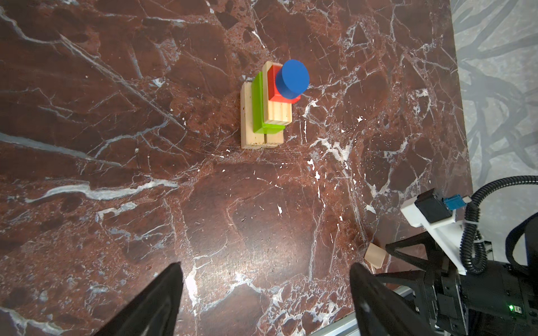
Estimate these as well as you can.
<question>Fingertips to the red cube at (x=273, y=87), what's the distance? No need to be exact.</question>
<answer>about 16 cm</answer>
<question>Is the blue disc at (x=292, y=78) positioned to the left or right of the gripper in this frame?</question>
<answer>right</answer>
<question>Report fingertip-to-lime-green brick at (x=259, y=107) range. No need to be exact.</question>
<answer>about 17 cm</answer>
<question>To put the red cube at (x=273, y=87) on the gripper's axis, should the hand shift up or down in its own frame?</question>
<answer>up</answer>
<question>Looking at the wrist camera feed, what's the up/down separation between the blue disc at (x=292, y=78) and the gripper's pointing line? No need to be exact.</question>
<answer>up 8 cm</answer>
